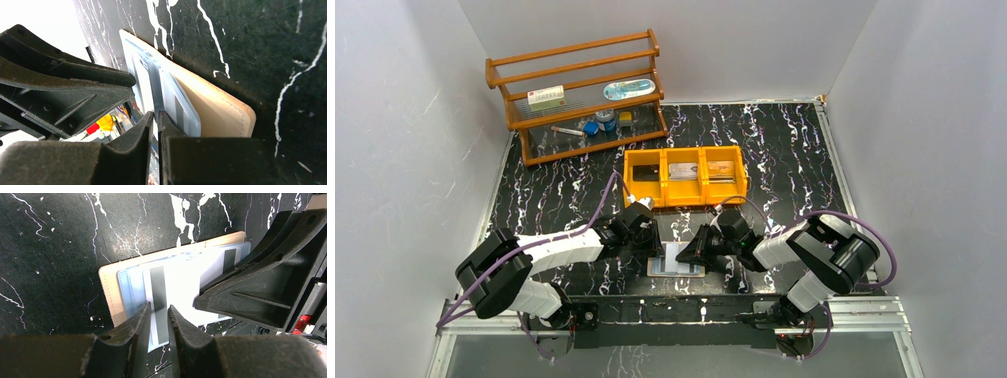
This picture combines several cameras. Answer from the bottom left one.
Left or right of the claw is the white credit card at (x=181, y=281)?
Right.
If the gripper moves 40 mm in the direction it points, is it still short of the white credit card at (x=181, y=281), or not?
No.
